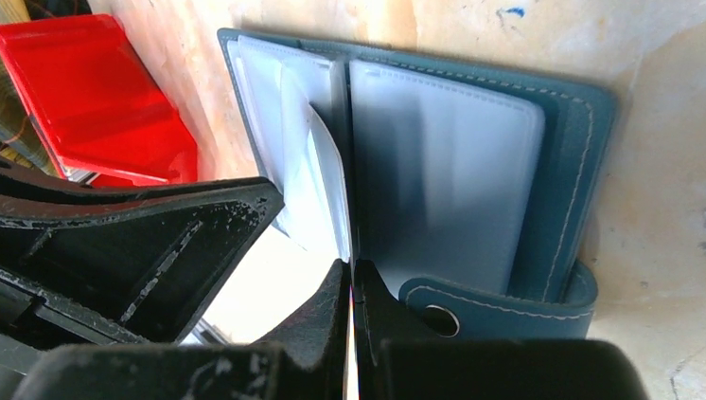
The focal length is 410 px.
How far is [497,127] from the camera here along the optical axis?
91mm

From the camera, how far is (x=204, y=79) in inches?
9.23

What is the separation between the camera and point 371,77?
118 mm

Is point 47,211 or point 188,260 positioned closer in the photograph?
point 47,211

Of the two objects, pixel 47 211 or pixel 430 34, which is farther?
pixel 47 211

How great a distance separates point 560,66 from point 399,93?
1.63 inches

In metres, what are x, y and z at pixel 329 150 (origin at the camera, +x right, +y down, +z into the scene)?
(-0.008, -0.017, 0.142)

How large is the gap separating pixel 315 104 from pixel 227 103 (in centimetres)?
9.8

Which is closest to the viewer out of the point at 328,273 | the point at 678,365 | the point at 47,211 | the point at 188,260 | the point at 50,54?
the point at 678,365

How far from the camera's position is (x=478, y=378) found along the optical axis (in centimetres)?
3.2

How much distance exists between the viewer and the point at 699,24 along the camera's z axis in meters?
0.064

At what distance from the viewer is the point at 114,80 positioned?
0.296m

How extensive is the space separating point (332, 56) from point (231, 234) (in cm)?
8.8

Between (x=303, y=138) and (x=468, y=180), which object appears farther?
(x=303, y=138)

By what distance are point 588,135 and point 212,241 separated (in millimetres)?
144

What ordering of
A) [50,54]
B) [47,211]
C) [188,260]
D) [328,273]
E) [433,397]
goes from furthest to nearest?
[50,54]
[188,260]
[47,211]
[328,273]
[433,397]

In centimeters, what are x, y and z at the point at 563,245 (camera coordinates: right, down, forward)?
(4.8, 1.1, 9.2)

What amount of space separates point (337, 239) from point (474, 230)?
7.0 centimetres

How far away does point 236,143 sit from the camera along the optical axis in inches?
9.27

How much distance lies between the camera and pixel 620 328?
94mm

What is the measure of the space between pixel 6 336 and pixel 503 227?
16.2cm

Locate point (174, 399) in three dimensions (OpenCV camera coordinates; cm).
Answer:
(-1.4, 1.5, 3.1)

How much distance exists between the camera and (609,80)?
7.7cm
